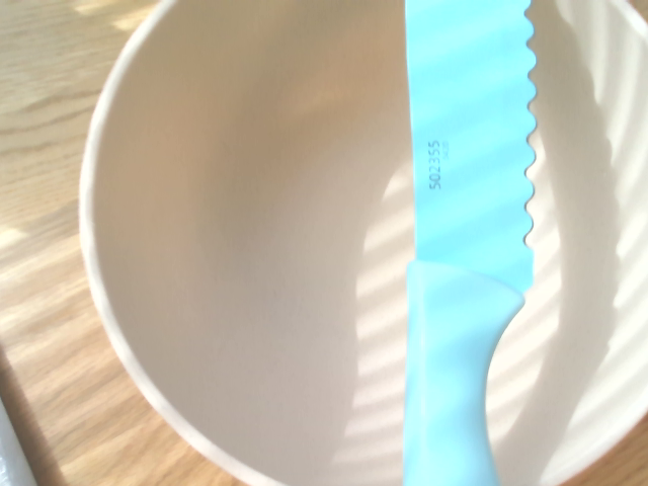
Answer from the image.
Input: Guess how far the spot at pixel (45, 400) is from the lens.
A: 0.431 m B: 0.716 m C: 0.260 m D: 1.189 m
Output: C
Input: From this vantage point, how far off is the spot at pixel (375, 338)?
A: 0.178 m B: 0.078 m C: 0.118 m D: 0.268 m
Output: D
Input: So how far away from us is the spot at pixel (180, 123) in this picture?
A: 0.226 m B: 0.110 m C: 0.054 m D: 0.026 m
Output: A
